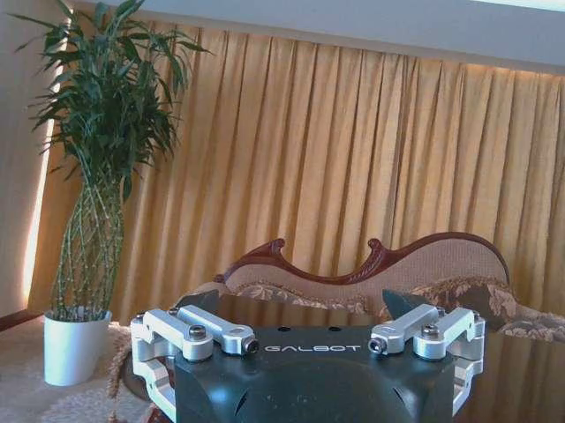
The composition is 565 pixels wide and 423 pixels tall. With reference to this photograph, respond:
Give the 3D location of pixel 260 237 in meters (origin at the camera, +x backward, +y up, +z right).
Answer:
(-2.535, -0.160, -0.163)

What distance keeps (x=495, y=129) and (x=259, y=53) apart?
1864 mm

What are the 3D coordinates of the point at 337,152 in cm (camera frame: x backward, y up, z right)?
(-257.5, 46.5, 40.3)

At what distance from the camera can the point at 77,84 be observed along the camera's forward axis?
1802mm

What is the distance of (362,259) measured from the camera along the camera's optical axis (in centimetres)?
249.3

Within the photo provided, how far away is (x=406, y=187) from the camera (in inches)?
101.54

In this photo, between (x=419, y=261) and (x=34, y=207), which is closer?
(x=419, y=261)

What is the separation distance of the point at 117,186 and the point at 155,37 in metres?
0.85

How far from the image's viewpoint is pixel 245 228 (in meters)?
2.61

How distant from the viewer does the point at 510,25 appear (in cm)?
196.3

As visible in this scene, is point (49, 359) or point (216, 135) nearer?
point (49, 359)

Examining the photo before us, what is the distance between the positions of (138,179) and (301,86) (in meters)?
1.39

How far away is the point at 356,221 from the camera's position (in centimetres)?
252.5

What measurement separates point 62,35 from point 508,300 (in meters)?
2.75

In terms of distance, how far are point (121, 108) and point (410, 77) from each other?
6.592 ft

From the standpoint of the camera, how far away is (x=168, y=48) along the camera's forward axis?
211.1 cm

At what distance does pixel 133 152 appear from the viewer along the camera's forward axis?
5.958ft

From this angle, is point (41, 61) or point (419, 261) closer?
point (419, 261)

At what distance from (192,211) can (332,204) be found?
40.93 inches

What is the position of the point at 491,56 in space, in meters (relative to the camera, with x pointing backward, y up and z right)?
(-2.410, 1.114, 1.457)

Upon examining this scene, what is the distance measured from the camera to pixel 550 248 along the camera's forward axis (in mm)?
2584
